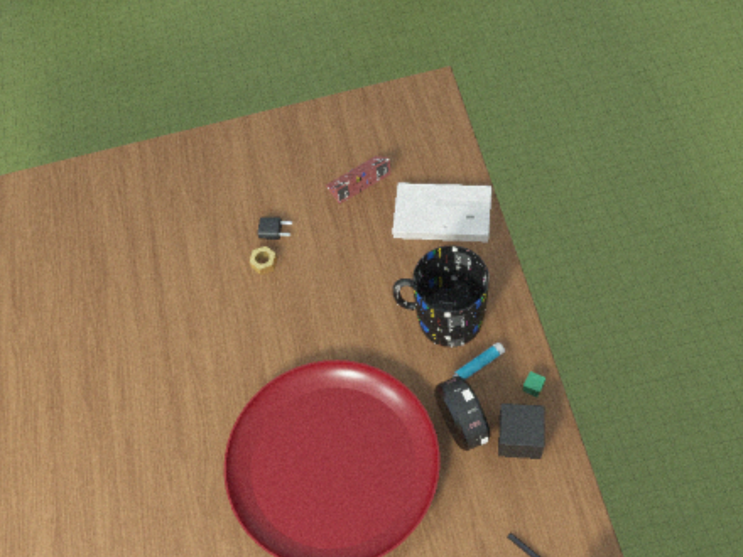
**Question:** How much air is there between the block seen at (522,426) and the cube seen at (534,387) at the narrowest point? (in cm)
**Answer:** 3cm

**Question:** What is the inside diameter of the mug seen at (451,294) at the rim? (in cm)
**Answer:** 9cm

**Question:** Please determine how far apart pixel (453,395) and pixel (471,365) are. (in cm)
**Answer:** 10cm

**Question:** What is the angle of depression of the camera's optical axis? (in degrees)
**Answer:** 61 deg

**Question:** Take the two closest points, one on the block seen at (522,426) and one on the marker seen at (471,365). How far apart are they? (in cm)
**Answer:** 6cm

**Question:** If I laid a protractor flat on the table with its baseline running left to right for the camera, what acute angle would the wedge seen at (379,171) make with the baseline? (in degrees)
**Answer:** 33 deg

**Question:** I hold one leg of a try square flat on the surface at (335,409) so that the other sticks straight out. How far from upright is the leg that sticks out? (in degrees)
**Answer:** 0 deg

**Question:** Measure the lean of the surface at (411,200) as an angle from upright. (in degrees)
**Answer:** 90 deg

